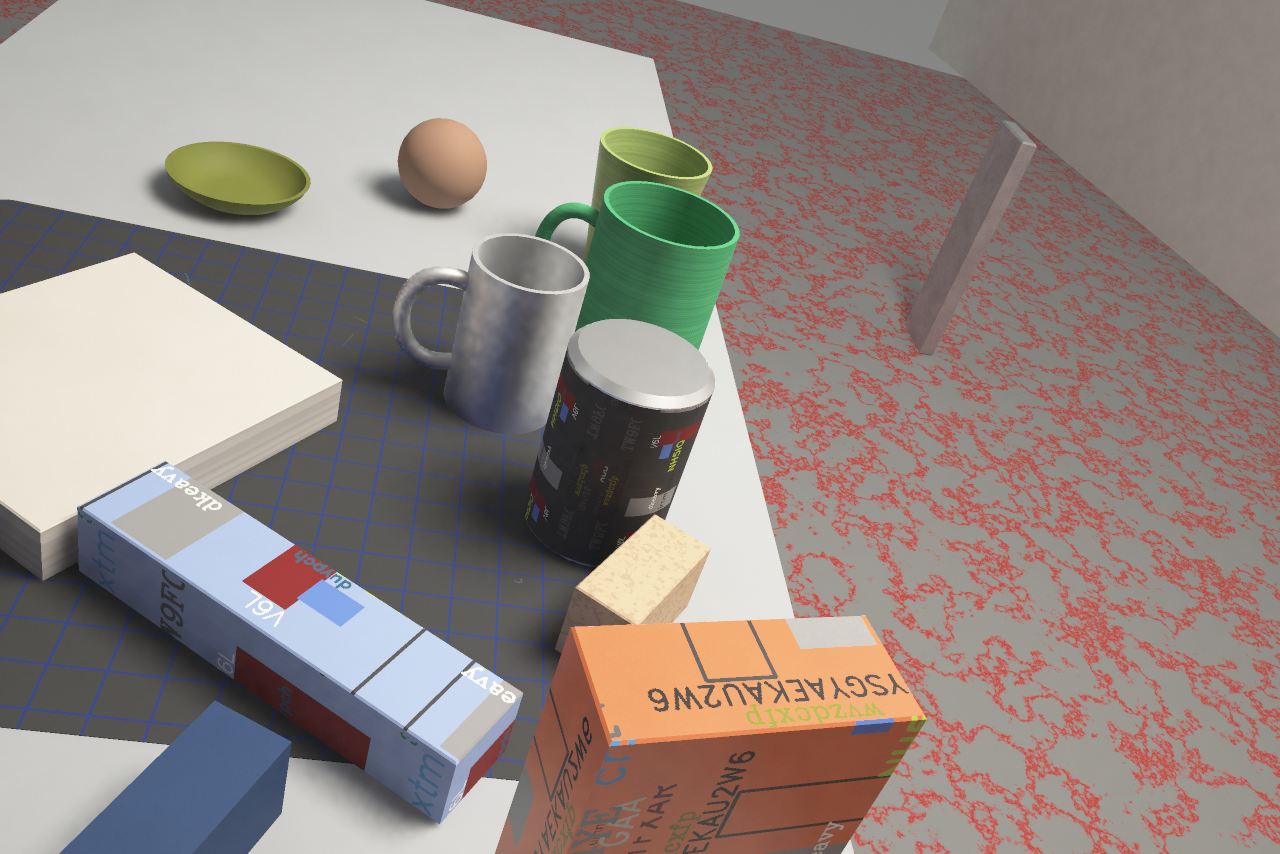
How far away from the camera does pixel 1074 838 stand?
59.62 inches

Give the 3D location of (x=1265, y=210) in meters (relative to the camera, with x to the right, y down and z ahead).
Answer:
(1.989, -0.689, 3.471)

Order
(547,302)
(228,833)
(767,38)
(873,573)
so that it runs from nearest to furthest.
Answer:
(228,833) → (547,302) → (873,573) → (767,38)

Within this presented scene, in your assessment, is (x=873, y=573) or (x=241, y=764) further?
(x=873, y=573)

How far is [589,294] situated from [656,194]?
0.086m

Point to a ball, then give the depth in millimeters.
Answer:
[442, 163], 797 millimeters

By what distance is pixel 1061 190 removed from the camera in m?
4.031

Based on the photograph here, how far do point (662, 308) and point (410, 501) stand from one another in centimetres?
20.5

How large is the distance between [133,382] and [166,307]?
7.2cm

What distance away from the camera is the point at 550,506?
0.546m

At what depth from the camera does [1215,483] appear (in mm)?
2484

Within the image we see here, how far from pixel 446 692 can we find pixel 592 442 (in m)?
0.143

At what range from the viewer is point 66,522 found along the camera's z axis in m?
0.455

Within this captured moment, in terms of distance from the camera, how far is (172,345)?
56.7cm

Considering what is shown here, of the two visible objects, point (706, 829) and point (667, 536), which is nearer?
point (706, 829)

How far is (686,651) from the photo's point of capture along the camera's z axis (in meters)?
0.283

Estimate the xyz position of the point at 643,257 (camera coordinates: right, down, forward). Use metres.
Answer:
(0.002, -0.102, 0.656)

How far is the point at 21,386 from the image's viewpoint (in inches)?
20.11
